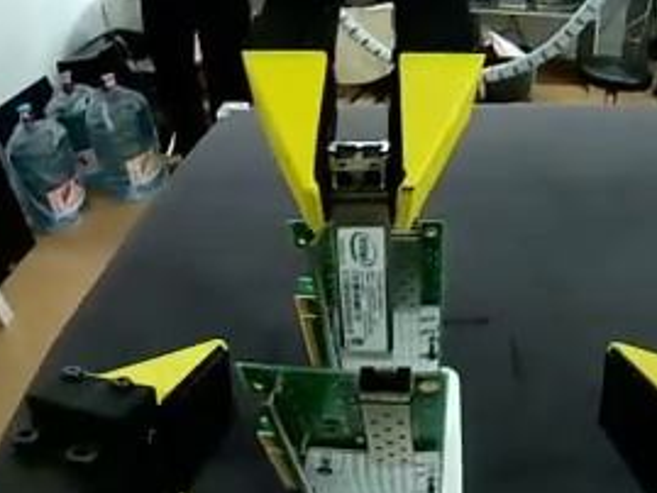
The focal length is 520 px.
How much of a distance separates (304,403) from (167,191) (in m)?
0.427

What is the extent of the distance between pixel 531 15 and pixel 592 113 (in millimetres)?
2050

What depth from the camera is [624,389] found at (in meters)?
0.090

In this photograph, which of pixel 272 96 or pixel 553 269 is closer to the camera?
pixel 272 96

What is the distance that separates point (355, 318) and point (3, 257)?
1.912 m

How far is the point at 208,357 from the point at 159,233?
1.310 ft

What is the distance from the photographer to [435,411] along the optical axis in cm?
15.7

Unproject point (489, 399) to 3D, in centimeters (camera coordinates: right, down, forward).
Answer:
(9.7, 9.9, 30.3)

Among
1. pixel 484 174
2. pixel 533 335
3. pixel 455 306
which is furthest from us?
pixel 484 174

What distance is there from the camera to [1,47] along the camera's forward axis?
1.808 m

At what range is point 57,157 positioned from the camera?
5.626 feet

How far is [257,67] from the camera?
14.4 centimetres

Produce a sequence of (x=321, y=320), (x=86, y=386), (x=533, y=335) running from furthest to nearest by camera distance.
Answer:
(x=533, y=335) > (x=321, y=320) > (x=86, y=386)

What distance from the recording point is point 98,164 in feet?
6.279

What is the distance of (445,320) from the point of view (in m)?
0.361

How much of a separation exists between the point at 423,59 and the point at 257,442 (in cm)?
24.9

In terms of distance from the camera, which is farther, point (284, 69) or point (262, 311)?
point (262, 311)

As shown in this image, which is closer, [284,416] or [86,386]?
[86,386]

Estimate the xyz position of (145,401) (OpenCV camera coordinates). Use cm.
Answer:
(-3.2, 2.7, 8.2)

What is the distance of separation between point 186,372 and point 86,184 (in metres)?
2.166

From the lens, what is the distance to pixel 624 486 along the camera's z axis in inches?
9.23

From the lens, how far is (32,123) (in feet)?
5.551

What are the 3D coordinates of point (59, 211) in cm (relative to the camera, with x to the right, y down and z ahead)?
(-104.4, -9.5, 179.5)
